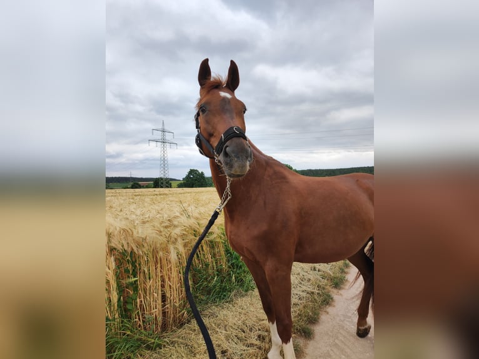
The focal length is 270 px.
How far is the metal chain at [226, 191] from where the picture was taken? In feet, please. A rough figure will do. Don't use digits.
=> Four feet.
